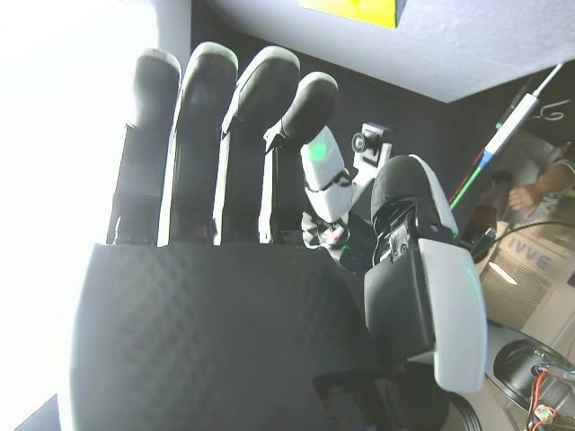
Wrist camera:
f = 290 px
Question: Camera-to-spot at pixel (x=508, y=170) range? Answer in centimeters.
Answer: 109.5

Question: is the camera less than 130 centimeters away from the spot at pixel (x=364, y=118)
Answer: yep

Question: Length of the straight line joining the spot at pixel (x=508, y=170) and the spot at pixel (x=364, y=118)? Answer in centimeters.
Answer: 71.0

